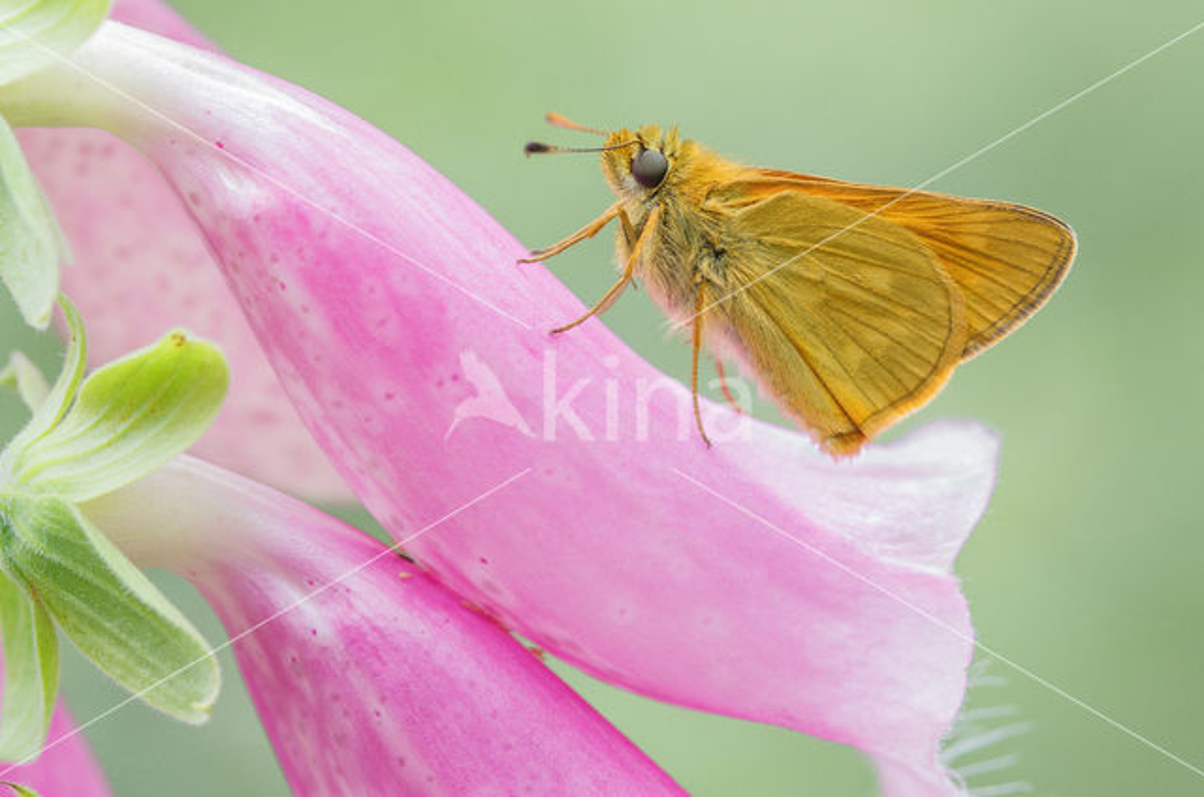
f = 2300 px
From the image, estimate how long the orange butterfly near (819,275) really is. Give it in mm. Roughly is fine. about 22 mm
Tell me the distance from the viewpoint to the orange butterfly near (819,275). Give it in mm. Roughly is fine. about 99 mm
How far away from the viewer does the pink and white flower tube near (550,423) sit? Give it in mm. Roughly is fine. about 82 mm
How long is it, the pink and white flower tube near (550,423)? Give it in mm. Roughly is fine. about 40 mm
